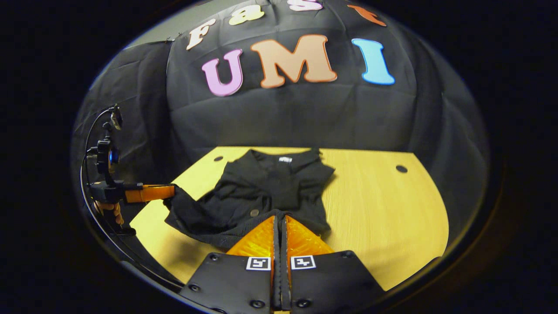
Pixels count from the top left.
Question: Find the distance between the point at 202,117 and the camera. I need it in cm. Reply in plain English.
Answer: 79.3 cm, roughly.

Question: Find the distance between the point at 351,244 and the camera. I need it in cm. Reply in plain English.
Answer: 23.9 cm, roughly.

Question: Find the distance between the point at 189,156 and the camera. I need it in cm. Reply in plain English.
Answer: 106.6 cm, roughly.

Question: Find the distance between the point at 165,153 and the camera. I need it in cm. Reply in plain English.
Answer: 88.8 cm, roughly.

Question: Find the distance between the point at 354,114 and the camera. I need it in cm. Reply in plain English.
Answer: 56.1 cm, roughly.

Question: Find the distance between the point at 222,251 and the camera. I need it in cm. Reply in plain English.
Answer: 25.3 cm, roughly.

